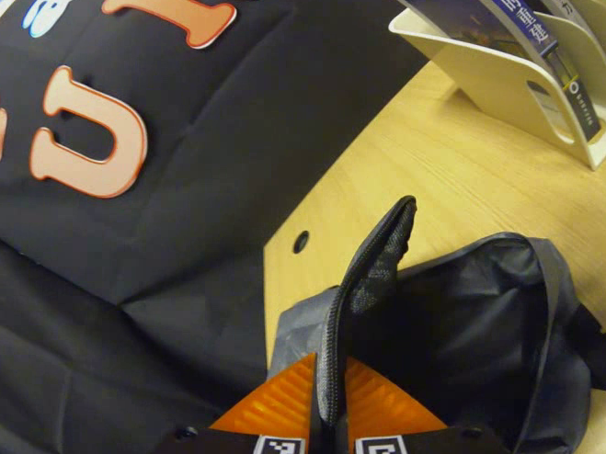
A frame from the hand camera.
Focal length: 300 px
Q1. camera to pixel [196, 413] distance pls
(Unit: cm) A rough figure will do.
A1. That's 60 cm.

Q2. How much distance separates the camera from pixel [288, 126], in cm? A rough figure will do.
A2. 61 cm from the camera.

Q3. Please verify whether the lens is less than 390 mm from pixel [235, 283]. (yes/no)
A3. No

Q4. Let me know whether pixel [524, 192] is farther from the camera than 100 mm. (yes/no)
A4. Yes

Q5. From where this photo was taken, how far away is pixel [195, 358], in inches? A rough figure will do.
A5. Its depth is about 31 in.

